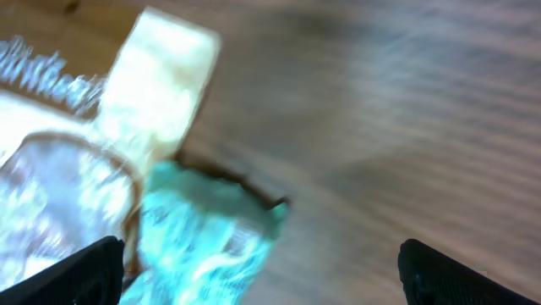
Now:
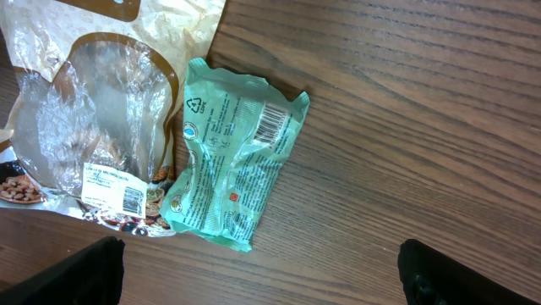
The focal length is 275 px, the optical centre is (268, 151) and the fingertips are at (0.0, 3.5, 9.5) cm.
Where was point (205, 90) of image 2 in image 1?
[167, 201]
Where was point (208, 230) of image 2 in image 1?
out of view
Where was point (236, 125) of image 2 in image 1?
[199, 241]
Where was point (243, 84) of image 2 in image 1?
[212, 193]
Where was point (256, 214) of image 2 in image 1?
out of view
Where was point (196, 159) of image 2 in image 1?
[152, 274]
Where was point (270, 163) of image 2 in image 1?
[238, 280]
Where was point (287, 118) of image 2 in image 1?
[261, 232]
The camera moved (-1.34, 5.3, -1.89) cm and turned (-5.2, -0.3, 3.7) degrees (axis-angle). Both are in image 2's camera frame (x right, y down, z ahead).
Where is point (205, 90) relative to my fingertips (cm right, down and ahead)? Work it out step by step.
Same point in image 1: (167, 201)
Lens distortion: small
Corrected for the turn = (167, 201) rotated by (5.2, 0.3, -3.7) degrees = (173, 182)
Parallax in y = 182 - 90 = 92 px
Pixels from centre = 182 - 151 = 31 px
Depth = (focal length * move down - pixels from centre * move ahead) / parallax = (275 * 5.3 - 31 * (-1.89)) / 92 = (1457.5 - (-58.59)) / 92 = 1516.09 / 92 = 16.5 cm
Right of the camera = (x - centre x) * depth / focal length = (205 - 268) * 16.5 / 275 = -3.8 cm
Down from the camera = (y - centre y) * depth / focal length = (90 - 151) * 16.5 / 275 = -3.7 cm
From the fingertips = (right, down, depth) - fingertips = (-3.8, -3.7, 16.5) - (0.0, 3.5, 9.5) = (-3.8, -7.2, 7.0) cm
Would closing now pinch that exact spot? no
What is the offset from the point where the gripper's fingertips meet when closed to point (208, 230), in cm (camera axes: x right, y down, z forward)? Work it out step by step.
Same point in image 1: out of view, so can't triangulate
Depth ≈ 20.1 cm
Right of the camera = (x - centre x) * depth / focal length = (208 - 268) * 20.1 / 275 = -4.4 cm
Down from the camera = (y - centre y) * depth / focal length = (230 - 151) * 20.1 / 275 = 5.8 cm
From the fingertips = (right, down, depth) - fingertips = (-4.4, 5.8, 20.1) - (0.0, 3.5, 9.5) = (-4.4, 2.3, 10.6) cm
Would closing now pinch that exact spot? no
